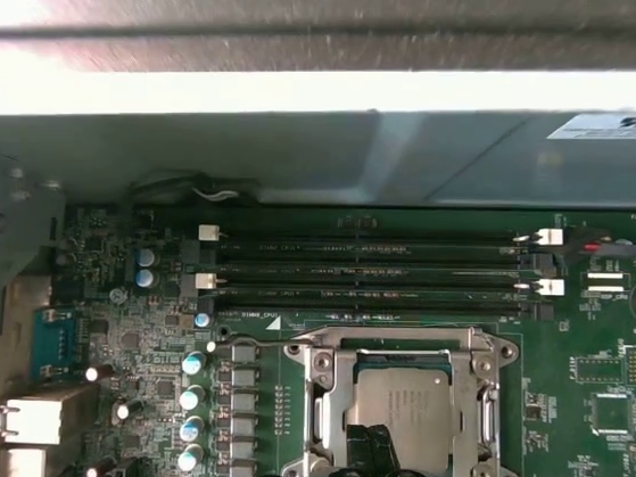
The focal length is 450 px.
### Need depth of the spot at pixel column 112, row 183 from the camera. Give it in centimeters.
17 cm, roughly.

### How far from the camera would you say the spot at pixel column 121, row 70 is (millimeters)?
Around 58 mm.

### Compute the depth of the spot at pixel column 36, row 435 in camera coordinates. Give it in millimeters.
174 mm, roughly.

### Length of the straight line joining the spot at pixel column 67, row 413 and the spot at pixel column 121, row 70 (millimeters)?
The distance is about 171 mm.

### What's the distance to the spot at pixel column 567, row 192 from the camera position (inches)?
That's 7 in.

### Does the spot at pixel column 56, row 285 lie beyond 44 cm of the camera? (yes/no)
No

